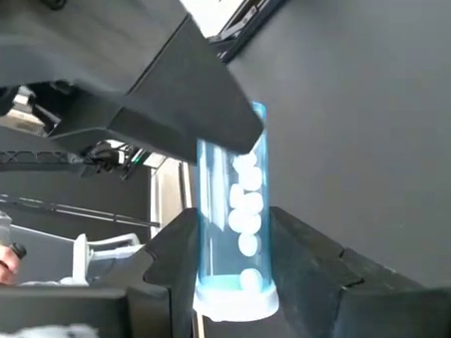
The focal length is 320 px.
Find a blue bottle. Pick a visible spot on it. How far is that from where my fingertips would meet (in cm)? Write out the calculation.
Where the fingertips would meet: pixel (230, 219), depth ≈ 10.9 cm
Blue bottle: pixel (235, 293), depth ≈ 8.9 cm
Ahead = object depth - fingertip depth = 8.9 - 10.9 = -2.0 cm
Right of the fingertips ≈ 0.0 cm
Down from the fingertips ≈ 1.7 cm
Straight-line distance = √(ahead² + right² + down²) = √((-2.0)² + 0.0² + 1.7²) = 2.6 cm
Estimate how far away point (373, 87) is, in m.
0.348
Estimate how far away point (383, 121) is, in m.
0.329
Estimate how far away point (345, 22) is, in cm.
40.1
